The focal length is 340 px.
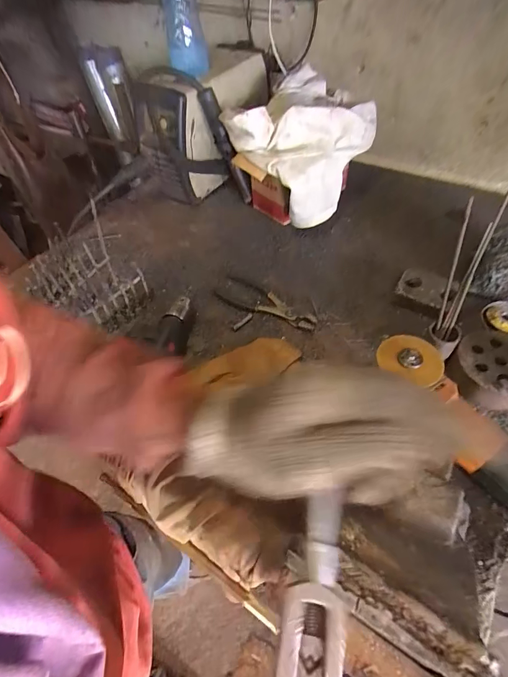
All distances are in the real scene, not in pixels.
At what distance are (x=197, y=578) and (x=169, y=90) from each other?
4.020ft

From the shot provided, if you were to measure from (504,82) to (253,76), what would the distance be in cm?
47.2

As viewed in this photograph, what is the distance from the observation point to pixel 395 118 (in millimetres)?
803

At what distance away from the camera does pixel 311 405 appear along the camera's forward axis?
0.615ft

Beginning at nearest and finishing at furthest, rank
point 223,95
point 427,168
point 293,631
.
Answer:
1. point 293,631
2. point 223,95
3. point 427,168

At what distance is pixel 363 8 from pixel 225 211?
1.460ft

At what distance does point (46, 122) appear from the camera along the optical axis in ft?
3.695

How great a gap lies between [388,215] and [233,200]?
13.57 inches

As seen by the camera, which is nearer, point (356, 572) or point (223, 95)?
point (356, 572)

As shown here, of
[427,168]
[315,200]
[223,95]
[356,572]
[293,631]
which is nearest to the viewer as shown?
[293,631]

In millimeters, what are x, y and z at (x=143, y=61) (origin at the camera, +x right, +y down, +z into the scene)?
(-281, -700, 873)

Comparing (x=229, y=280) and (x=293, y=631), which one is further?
(x=229, y=280)

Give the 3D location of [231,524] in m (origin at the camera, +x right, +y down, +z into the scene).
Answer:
(-0.025, 0.205, 0.380)

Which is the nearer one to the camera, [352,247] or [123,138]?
[352,247]

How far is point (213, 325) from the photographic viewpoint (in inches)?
23.56

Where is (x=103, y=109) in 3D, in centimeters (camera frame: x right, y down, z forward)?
(-44.6, -67.8, 102.1)

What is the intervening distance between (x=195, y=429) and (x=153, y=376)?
59 mm

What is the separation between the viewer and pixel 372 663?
0.186 m

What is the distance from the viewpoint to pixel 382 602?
200 mm

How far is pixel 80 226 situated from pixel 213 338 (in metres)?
0.410

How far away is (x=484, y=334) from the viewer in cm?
49.7

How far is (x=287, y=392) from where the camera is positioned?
0.189 metres

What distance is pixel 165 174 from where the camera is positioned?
71.5 centimetres
